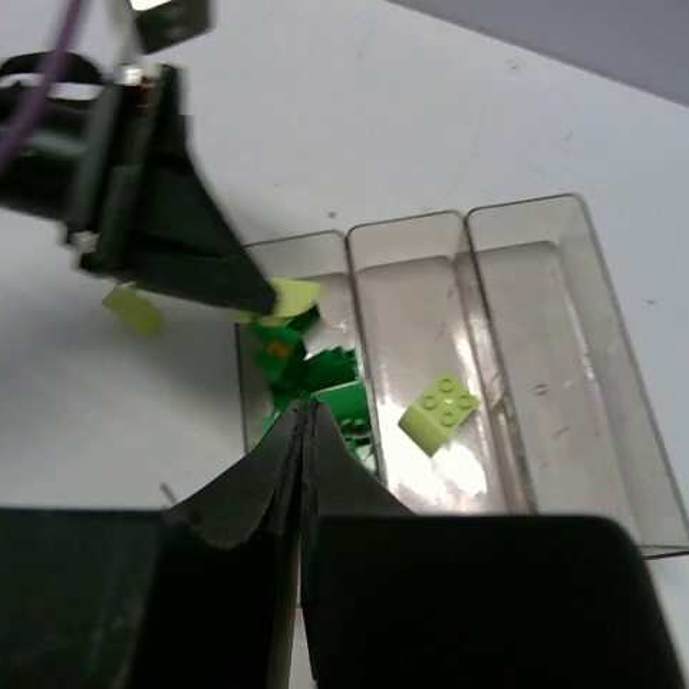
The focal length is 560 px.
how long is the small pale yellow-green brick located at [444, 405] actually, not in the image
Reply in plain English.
I'd guess 1.9 in.
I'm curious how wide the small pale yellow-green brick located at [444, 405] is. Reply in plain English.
I'd put it at 1.3 in.
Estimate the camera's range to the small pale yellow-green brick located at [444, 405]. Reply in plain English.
That's 14.5 in.
